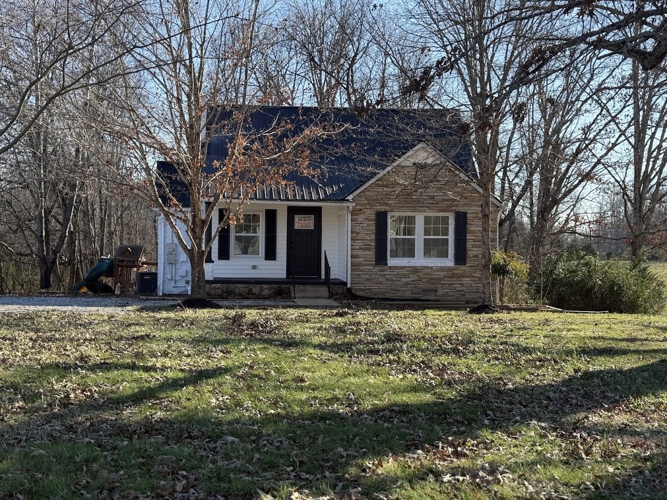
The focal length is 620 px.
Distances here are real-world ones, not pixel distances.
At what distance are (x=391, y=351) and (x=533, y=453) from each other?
422 centimetres

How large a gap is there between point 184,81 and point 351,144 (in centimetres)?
526

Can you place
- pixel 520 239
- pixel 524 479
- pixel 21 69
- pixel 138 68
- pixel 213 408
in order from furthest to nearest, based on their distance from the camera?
pixel 520 239
pixel 138 68
pixel 21 69
pixel 213 408
pixel 524 479

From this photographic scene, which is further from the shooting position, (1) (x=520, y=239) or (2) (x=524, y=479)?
(1) (x=520, y=239)

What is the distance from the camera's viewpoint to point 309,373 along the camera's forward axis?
24.7 ft

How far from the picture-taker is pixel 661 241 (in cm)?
2539

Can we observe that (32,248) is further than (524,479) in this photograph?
Yes

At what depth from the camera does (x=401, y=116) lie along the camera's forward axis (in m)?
17.5

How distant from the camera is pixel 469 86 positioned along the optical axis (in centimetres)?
1498

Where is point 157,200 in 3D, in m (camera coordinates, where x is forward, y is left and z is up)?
(13.74, 3.88, 1.10)

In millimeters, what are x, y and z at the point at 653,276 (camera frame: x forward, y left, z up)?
(18781, -9664, -810)

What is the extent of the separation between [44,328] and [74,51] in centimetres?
545

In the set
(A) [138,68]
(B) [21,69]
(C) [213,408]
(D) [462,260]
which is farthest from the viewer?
(D) [462,260]

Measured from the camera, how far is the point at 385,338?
1009 centimetres

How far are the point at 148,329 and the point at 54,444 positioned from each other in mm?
5888

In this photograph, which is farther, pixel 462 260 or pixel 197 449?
pixel 462 260

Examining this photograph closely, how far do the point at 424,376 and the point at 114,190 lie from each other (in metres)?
11.8

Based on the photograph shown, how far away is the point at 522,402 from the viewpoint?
6.49 metres

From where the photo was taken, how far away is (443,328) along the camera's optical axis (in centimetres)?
1148

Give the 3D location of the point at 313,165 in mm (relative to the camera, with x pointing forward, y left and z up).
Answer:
(18969, 624, 2584)

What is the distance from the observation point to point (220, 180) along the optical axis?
1434cm

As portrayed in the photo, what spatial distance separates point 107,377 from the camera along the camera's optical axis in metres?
7.17

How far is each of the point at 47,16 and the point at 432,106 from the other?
817 centimetres
